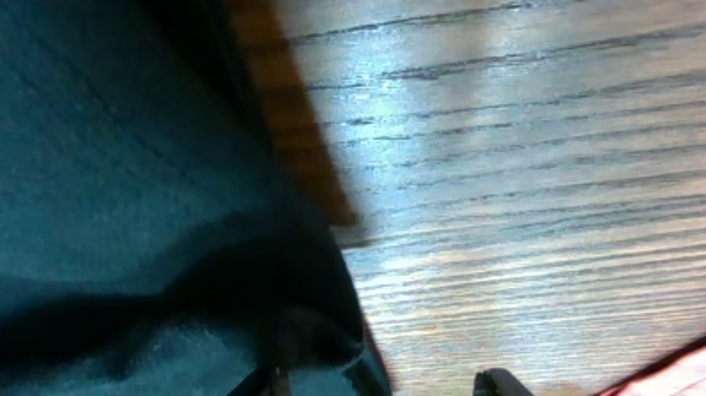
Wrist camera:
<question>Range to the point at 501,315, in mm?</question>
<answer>The depth is 144 millimeters.</answer>
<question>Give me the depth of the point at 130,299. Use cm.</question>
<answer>Estimated at 12.7 centimeters.</answer>
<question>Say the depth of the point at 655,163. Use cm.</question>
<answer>Roughly 10.0 centimeters from the viewpoint.</answer>
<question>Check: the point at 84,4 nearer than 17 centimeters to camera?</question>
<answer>Yes.</answer>
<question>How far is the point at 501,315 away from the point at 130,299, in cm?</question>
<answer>They're about 8.8 centimeters apart.</answer>
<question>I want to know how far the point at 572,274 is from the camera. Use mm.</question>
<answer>Approximately 129 millimeters.</answer>
